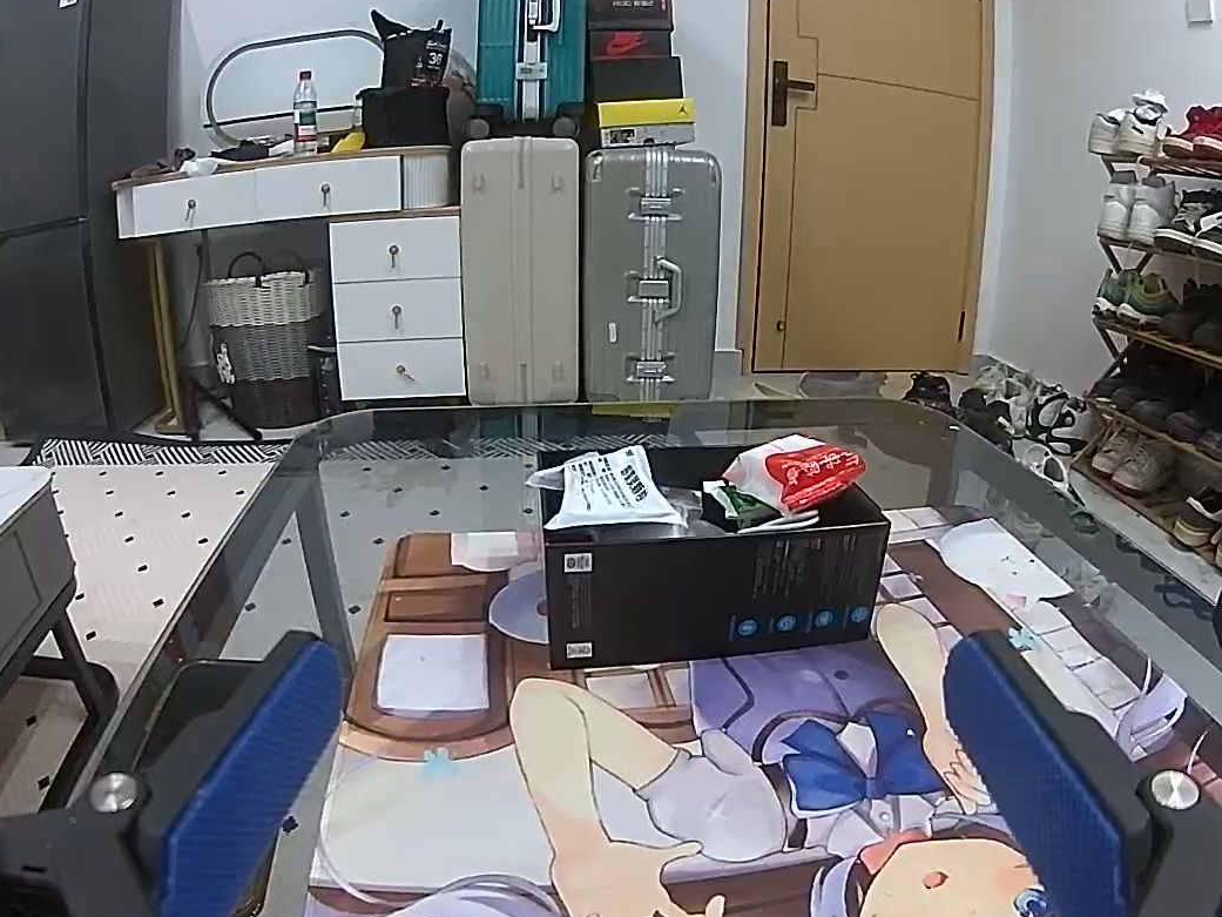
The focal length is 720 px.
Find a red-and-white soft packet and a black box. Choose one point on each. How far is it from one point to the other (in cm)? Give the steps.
Red-and-white soft packet: at (789, 474), depth ≈ 35.2 cm
Black box: at (626, 597), depth ≈ 34.0 cm
Offset across the image ≈ 9.9 cm
Depth offset = 35.2 - 34.0 = 1.2 cm
Straight-line distance = √(offset across the image² + depth offset²) = √(9.9² + 1.2²) = 10.0 cm
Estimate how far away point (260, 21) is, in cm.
179.4
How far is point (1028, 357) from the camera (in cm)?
225.6
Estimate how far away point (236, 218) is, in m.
1.60
